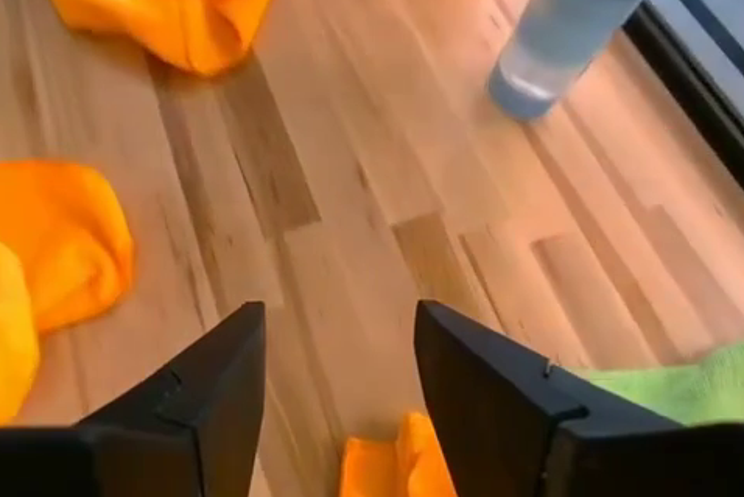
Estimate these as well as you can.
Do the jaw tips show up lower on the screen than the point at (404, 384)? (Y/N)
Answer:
N
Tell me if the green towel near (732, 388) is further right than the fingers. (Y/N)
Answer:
Y
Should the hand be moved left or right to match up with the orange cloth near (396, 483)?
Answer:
right
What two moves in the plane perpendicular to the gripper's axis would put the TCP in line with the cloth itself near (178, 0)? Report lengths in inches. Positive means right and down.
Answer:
(-4.3, -3.6)
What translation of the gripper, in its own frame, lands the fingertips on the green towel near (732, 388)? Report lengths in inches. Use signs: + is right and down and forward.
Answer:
(9.8, 5.4, 6.2)
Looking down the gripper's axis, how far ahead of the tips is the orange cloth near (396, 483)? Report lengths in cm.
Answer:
12.8
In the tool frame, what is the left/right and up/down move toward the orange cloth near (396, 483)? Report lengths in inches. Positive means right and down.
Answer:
(1.8, 7.1)
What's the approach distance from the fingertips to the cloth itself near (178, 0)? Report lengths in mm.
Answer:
346
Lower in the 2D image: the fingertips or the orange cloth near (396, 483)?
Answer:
the orange cloth near (396, 483)
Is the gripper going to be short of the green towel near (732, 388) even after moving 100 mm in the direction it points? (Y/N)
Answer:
Y
